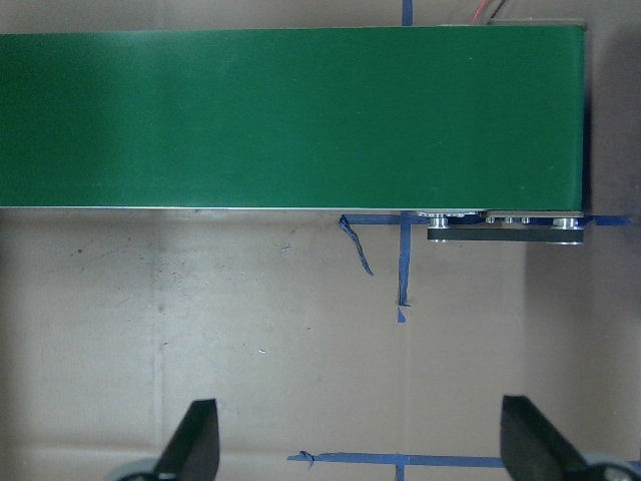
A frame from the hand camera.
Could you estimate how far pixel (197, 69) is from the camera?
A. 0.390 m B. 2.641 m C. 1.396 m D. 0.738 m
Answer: A. 0.390 m
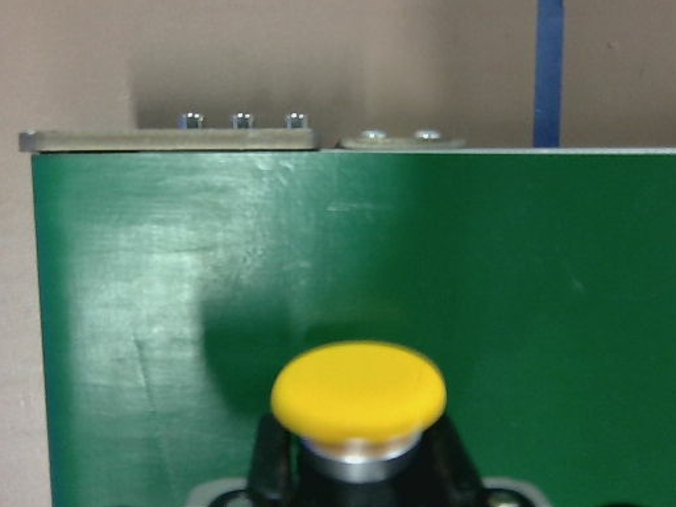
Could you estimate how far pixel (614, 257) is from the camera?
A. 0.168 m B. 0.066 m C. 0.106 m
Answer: A. 0.168 m
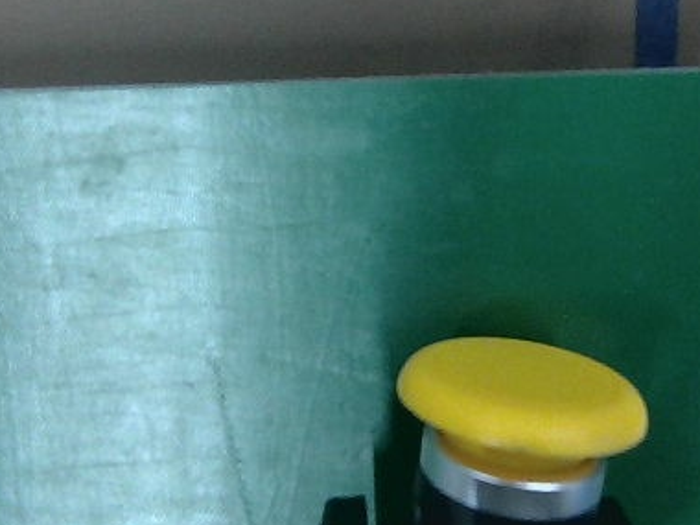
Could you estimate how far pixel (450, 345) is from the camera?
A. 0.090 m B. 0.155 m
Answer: B. 0.155 m
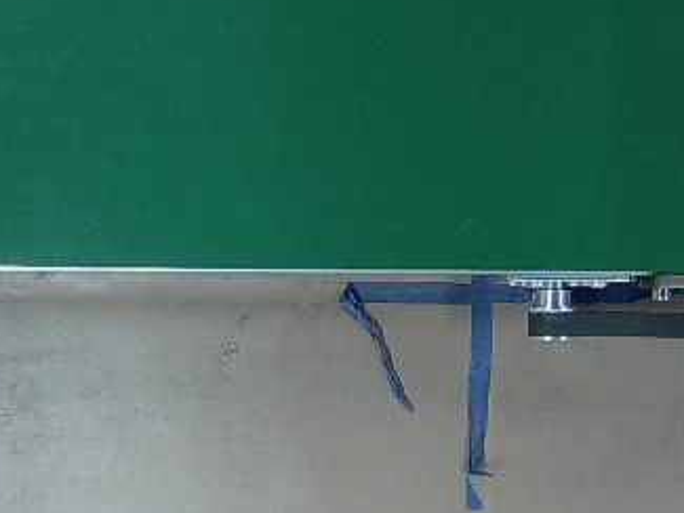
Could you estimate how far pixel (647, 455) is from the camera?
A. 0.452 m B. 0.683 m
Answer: A. 0.452 m
